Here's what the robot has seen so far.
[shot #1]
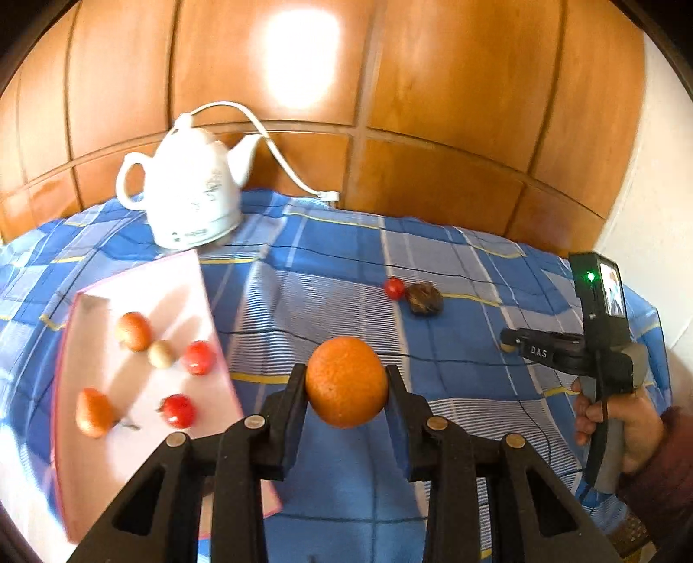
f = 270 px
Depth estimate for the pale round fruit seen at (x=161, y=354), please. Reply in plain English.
About 192 mm.
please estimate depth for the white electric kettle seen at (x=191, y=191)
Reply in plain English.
The depth is 280 mm.
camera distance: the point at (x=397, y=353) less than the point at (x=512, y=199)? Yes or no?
yes
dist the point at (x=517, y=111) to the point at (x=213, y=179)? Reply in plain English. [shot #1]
567 mm
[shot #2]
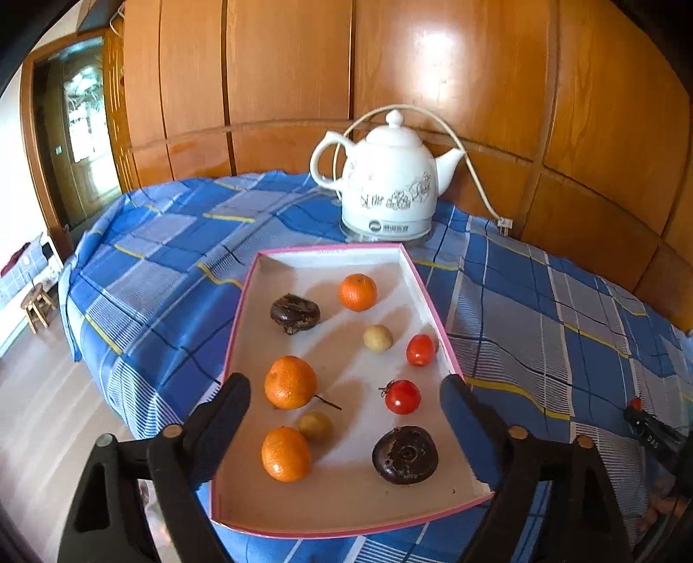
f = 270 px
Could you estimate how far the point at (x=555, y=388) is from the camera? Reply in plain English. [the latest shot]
Close to 210 mm.
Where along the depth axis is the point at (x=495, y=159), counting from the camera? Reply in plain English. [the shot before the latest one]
Somewhere near 426 mm.
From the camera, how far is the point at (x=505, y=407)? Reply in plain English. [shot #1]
Roughly 219 mm from the viewpoint.
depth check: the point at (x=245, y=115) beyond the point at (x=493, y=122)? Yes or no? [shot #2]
yes
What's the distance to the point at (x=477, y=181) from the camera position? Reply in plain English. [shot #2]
368 mm, roughly.
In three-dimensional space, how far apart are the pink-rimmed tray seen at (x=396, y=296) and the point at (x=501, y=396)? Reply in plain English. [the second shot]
I get 161 mm.
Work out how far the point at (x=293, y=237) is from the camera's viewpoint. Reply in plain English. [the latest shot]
About 406 mm.
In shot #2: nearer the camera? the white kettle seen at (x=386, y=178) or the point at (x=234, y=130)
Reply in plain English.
Looks like the white kettle seen at (x=386, y=178).
